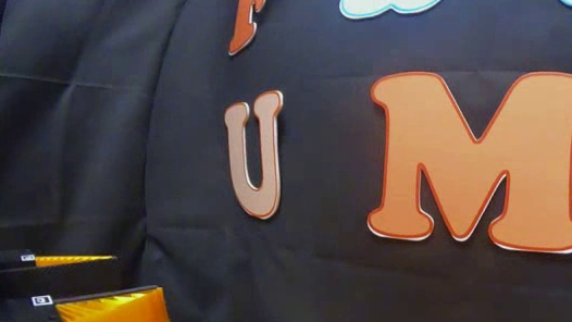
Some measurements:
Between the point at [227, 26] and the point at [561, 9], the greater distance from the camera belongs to the point at [227, 26].
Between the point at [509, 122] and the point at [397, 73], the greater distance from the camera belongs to the point at [397, 73].
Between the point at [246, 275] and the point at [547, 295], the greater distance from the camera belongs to the point at [246, 275].
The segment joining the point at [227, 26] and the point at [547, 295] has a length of 0.944 m.
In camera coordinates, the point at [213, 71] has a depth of 0.852 m.
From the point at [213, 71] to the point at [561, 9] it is 0.756 m.
